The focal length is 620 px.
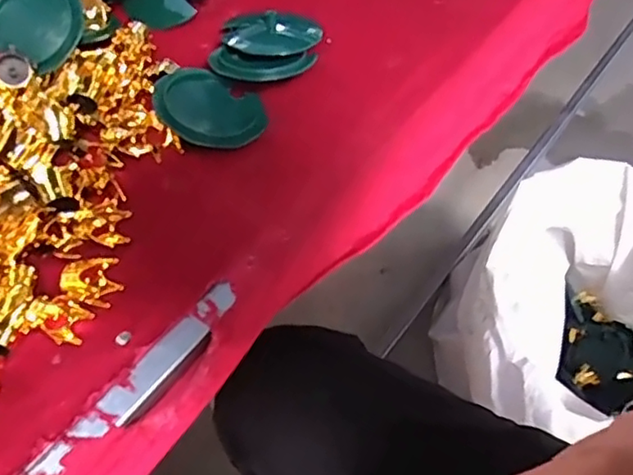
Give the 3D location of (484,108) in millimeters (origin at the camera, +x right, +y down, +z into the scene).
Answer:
(153, -118, 563)

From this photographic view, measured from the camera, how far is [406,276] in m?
1.221

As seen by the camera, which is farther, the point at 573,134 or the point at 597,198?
the point at 573,134

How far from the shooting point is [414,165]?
50.0 centimetres

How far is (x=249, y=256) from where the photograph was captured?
1.250 ft

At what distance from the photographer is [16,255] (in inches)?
14.12

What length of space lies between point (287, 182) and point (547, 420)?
0.425 m

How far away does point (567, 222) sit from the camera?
0.808 metres

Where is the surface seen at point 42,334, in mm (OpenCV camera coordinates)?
(-151, 54, 345)

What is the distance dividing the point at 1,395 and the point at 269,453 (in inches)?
7.17

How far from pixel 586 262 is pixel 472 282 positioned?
213 mm

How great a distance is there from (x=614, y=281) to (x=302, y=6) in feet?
1.952

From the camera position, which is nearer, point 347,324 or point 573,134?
point 347,324

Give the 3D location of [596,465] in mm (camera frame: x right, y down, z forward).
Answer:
(139, 113, 305)

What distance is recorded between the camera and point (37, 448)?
316 millimetres

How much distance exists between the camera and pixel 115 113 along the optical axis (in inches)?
16.58

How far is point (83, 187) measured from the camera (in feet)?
1.300

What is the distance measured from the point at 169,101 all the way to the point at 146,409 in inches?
7.77

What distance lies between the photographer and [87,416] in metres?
0.326

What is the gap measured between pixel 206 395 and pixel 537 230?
1.950 ft

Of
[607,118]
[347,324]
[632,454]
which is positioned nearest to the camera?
[632,454]

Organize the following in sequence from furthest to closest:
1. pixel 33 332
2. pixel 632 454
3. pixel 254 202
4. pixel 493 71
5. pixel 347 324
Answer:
pixel 347 324, pixel 493 71, pixel 254 202, pixel 33 332, pixel 632 454

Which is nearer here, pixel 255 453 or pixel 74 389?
pixel 74 389
